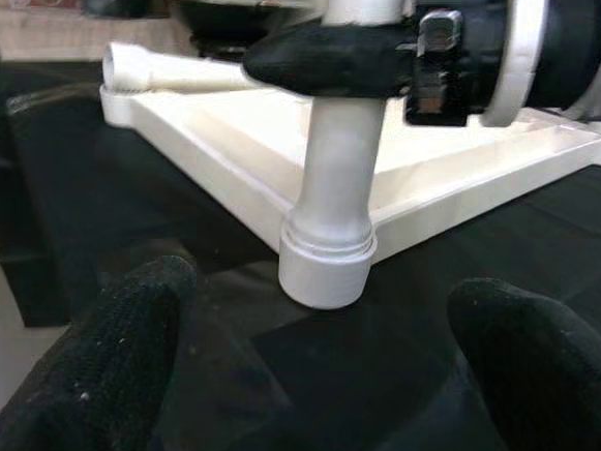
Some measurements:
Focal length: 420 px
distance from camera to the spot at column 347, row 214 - 213mm
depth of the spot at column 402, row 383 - 206mm
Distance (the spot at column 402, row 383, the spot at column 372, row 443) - 37mm
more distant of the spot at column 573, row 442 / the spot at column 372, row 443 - the spot at column 372, row 443
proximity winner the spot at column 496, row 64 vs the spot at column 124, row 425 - the spot at column 124, row 425
